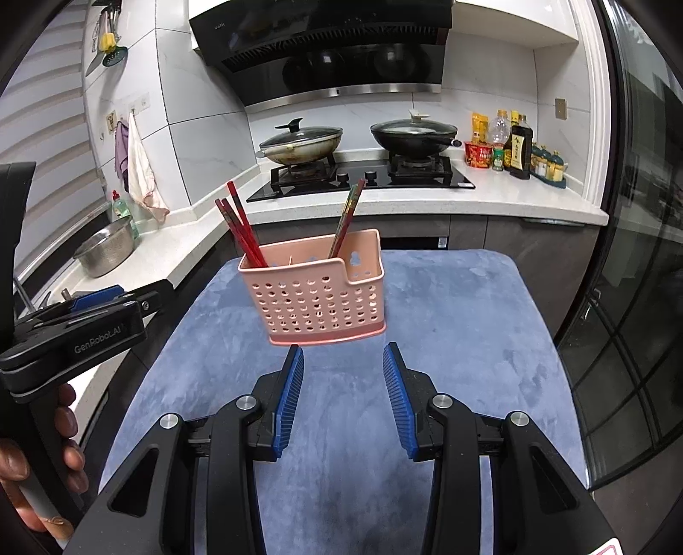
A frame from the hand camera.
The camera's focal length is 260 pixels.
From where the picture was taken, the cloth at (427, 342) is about 37.6 cm away.
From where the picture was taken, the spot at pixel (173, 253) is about 60.9 cm away.
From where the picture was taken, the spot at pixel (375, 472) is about 24.1 cm away.
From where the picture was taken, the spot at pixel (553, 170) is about 73.0 cm away.
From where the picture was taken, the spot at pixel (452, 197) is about 66.6 cm away.
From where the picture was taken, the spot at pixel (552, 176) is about 75.3 cm away.
